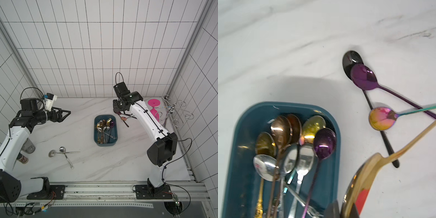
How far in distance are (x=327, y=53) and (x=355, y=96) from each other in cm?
9.6

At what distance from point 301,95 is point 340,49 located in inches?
4.36

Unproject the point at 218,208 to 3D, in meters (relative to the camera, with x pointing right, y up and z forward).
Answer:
(-0.194, -0.168, 0.352)

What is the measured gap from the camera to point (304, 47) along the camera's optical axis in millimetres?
370

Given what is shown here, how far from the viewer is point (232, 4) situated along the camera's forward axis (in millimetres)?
406

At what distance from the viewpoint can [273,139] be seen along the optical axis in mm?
334

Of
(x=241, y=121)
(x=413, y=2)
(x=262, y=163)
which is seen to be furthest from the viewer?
(x=413, y=2)

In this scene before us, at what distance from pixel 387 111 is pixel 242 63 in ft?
0.968

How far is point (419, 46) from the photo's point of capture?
33.8cm

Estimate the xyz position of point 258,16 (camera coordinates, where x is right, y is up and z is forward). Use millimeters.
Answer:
(-140, 179, 394)

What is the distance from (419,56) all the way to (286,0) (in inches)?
11.30

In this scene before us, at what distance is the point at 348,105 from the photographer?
0.342 m

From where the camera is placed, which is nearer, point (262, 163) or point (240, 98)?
point (262, 163)

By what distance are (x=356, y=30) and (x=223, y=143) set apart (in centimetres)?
32.5

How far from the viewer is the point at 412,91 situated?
329 mm

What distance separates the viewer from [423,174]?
308 millimetres

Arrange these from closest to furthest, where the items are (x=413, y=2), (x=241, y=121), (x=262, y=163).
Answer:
(x=241, y=121) < (x=262, y=163) < (x=413, y=2)

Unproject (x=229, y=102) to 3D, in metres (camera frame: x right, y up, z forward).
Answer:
(-0.189, 0.011, 0.377)

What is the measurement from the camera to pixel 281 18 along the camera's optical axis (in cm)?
38.6

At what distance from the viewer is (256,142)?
33.6cm

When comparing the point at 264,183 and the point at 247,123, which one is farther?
the point at 264,183

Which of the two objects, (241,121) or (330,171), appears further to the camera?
(330,171)

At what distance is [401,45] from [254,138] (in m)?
0.311
